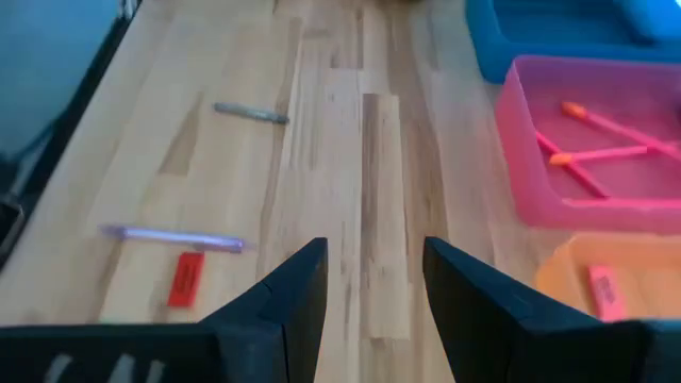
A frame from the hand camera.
Q1. Trimming one side off the image so that the red eraser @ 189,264 stays in, which side goes, the right or left?
A1. right

Q2. To centre the orange bin @ 640,256 in the shot, which way should the camera pan, right or left?
A2. right

Q3. With the gripper at the image centre, which of its sides is more likely to bump the red eraser, right or left?
A3. left

